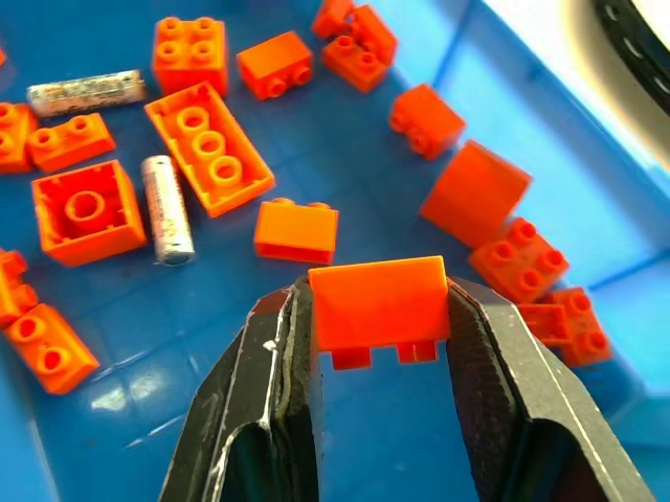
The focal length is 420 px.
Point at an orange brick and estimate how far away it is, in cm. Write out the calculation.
Location: (378, 302)
Endpoints: (376, 263), (385, 346)
Span in the image = sqrt((385 - 376)^2 + (346 - 263)^2) = 83 px
Actual span ≈ 1.8 cm
Distance from the camera = focal length * actual span / span in the image = 420 * 1.8 / 83 = 9.1 cm
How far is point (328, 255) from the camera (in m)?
0.163
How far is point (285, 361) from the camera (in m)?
0.067
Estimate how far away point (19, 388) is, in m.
0.141
